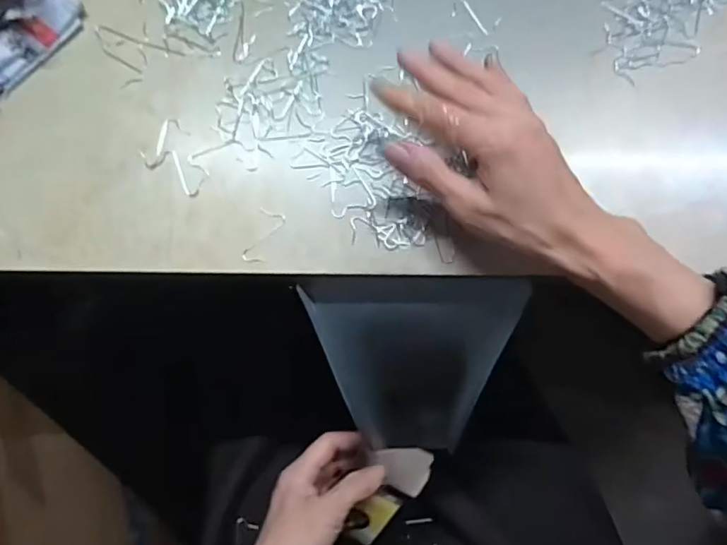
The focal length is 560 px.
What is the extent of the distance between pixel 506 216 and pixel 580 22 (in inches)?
7.14

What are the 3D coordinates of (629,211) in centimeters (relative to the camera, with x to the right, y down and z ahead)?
(16.7, -3.9, 35.0)

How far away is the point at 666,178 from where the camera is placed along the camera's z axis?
1.178ft

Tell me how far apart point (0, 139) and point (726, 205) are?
1.541ft

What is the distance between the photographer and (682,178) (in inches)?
14.11

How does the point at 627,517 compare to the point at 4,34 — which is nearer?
the point at 4,34

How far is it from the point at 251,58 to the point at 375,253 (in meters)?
0.160

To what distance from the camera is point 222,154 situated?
0.360 m

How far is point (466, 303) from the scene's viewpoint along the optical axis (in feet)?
1.195

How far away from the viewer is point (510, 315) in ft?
1.186

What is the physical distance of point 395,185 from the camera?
357mm

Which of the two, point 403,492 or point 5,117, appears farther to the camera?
point 403,492

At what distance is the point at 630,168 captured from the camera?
1.180 feet

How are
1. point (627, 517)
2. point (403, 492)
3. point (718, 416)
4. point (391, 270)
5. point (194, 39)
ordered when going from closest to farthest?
point (718, 416) → point (391, 270) → point (194, 39) → point (403, 492) → point (627, 517)

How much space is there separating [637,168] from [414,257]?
0.158 m

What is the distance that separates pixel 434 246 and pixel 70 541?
381mm

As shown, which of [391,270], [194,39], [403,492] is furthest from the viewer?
[403,492]

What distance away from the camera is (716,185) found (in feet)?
1.171

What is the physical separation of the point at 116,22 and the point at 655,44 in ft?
1.212

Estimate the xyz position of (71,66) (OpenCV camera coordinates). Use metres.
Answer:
(-0.196, -0.139, 0.374)

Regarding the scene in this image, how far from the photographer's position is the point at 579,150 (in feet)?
1.183

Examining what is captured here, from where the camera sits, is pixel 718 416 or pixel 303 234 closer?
pixel 718 416

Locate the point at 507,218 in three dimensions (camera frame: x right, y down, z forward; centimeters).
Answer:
(7.8, -2.9, 30.0)
